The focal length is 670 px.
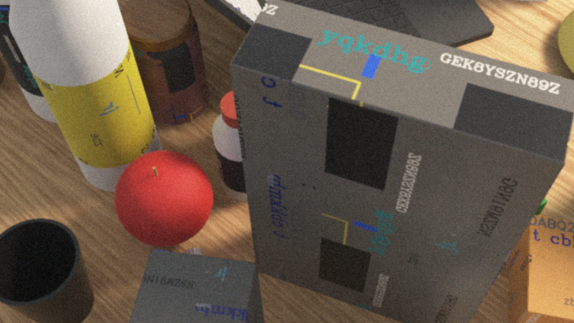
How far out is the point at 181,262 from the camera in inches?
15.97

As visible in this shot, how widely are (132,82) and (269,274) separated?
19.4 cm

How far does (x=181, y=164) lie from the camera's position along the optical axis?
554 mm

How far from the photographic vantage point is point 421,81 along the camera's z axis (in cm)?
34.7

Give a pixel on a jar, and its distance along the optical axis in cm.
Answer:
[168,56], 57.9 cm

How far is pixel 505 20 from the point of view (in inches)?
28.96

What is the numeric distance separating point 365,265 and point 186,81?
243mm

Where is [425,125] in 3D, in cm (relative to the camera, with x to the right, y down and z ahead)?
(6.9, -1.8, 33.5)

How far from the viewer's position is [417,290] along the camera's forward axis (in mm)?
490

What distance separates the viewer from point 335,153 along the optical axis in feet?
1.26

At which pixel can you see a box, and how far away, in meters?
(391,161), 0.371 meters

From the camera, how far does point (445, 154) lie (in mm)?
348

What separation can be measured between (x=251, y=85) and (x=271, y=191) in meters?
0.11

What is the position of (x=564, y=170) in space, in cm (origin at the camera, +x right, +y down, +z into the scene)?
(26.2, 0.8, 62.7)

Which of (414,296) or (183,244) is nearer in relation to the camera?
(414,296)

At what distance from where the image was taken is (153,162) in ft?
1.81

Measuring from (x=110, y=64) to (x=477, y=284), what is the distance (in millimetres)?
304
